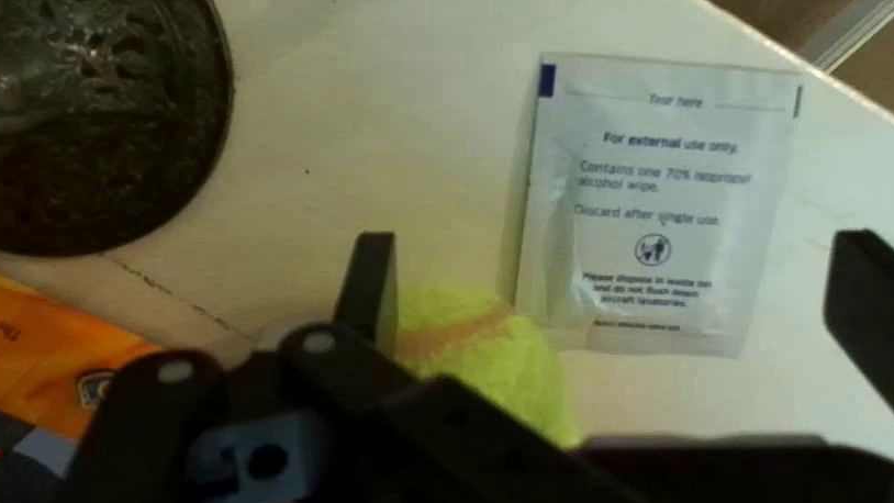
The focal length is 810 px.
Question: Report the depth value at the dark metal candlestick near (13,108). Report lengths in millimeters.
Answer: The depth is 158 millimeters.

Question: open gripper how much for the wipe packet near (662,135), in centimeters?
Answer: Maybe 6.2 centimeters.

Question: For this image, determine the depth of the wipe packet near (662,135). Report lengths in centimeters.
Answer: About 19.5 centimeters from the camera.

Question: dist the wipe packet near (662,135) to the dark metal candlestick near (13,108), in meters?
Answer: It's about 0.141 meters.

